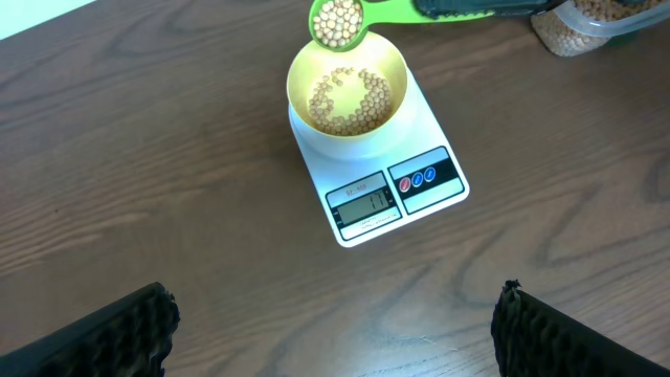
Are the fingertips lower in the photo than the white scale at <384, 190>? yes
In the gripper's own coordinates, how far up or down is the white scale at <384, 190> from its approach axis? 0.090 m down
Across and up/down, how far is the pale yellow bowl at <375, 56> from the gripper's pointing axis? 0.039 m right; 0.040 m up
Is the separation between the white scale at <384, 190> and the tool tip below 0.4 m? yes
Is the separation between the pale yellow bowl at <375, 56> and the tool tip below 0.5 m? yes
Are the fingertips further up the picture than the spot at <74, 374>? yes
